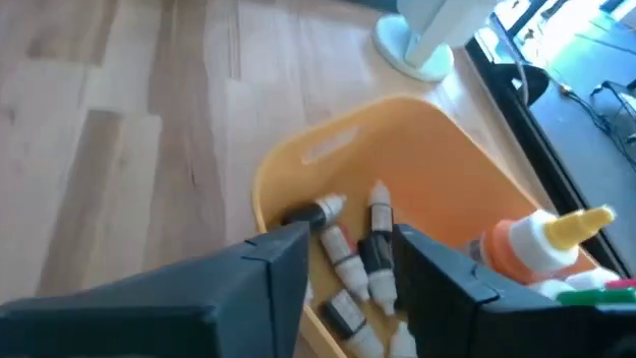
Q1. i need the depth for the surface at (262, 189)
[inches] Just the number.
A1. 5.6

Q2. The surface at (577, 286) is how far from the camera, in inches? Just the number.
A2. 5.7

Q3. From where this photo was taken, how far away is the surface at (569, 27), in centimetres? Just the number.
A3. 328.2

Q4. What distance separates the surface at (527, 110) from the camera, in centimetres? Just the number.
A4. 37.7

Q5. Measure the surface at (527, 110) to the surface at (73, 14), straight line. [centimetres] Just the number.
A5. 45.1

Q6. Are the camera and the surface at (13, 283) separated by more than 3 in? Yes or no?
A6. Yes.

